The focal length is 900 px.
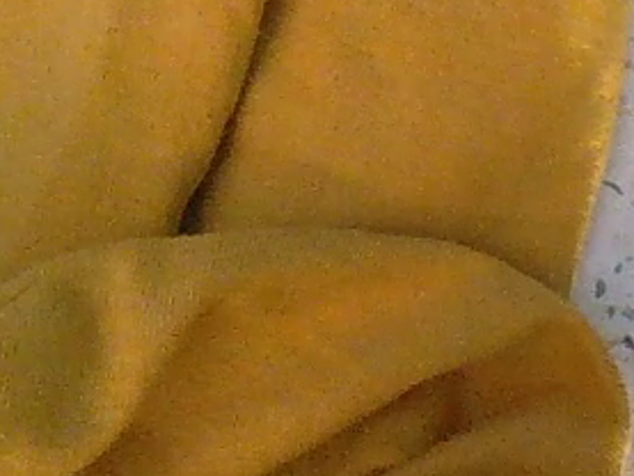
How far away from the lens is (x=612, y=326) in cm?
11.8

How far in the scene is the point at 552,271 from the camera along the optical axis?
118 mm

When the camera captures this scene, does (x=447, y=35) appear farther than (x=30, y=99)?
No

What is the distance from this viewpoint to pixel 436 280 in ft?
0.384

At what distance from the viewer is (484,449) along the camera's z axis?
0.115m

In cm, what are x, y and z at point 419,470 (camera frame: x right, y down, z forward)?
(1.4, 3.1, 11.8)

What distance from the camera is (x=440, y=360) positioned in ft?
0.382

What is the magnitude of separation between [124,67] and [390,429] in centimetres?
6.3

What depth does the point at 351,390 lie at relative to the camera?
12.1 cm

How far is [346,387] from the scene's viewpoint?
0.121m

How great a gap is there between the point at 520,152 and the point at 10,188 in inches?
2.98

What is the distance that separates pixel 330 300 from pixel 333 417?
0.051ft

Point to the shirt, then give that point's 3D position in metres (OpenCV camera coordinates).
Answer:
(197, 383), at (-0.016, 0.020, 0.126)

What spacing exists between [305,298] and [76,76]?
46mm

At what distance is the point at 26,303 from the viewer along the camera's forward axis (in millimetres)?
127

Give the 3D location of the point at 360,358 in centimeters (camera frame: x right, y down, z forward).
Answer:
(0.6, 1.6, 12.1)
